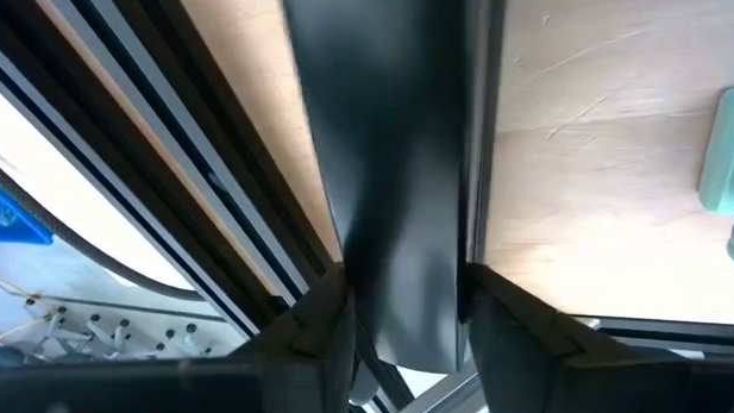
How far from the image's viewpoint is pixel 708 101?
0.087 meters

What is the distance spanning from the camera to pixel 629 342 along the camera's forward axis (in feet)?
0.475

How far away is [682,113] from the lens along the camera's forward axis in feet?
0.297

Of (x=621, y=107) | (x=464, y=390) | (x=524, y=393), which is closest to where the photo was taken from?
(x=524, y=393)

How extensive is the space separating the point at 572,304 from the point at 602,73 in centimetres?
9.6

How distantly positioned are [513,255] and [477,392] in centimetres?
5.2

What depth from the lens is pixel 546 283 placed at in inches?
5.84

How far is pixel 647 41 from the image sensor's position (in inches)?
3.30

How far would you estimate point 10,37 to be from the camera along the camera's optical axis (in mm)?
125

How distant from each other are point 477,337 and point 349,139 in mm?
56

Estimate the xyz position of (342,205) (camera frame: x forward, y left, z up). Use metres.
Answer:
(0.090, 0.006, 0.000)

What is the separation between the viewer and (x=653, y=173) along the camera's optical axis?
0.102m

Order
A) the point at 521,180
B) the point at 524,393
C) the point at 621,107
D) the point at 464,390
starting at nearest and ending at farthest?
the point at 524,393
the point at 621,107
the point at 521,180
the point at 464,390

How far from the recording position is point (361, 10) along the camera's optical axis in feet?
0.208

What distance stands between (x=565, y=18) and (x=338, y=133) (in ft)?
0.192

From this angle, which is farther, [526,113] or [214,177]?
[214,177]

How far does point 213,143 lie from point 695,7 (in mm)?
130

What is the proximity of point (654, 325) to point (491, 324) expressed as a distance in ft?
0.317

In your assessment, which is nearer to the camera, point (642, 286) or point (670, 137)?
point (670, 137)

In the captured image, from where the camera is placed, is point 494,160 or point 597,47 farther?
point 494,160

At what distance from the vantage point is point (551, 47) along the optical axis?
9.1 centimetres

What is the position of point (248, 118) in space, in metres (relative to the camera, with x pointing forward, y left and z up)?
(0.138, 0.042, 0.031)

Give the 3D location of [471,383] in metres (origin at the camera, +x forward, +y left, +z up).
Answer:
(0.143, -0.039, -0.066)
